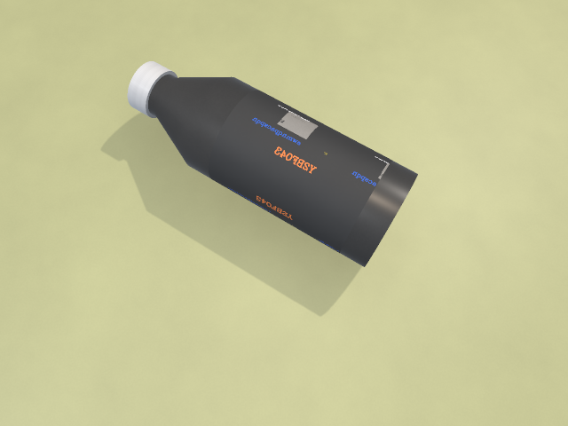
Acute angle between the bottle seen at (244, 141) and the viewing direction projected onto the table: 63°
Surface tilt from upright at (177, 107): 50°
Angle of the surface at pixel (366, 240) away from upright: 35°
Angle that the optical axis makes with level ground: 67°
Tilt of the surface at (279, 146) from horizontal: 15°
